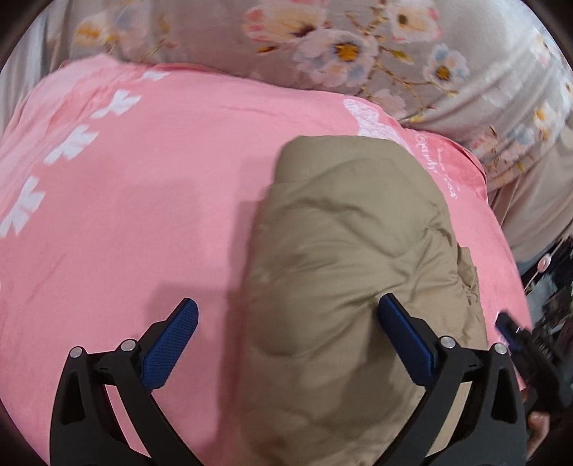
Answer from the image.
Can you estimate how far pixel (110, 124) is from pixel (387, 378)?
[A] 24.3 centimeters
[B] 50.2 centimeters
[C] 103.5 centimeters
[B]
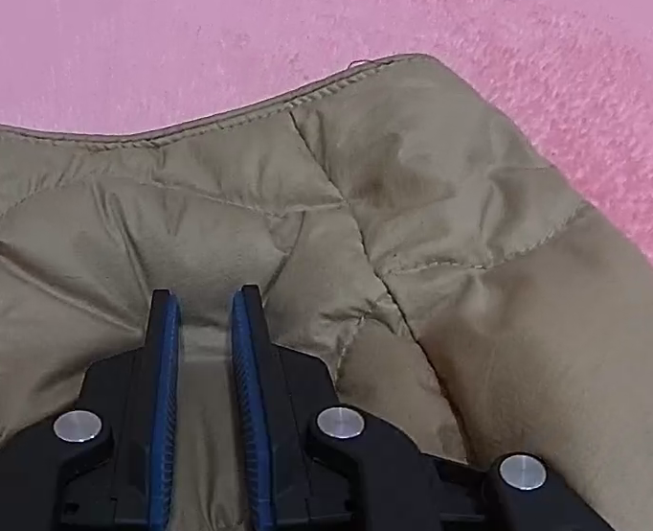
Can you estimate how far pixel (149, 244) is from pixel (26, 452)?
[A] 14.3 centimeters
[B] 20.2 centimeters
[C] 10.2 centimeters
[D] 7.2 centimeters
[D]
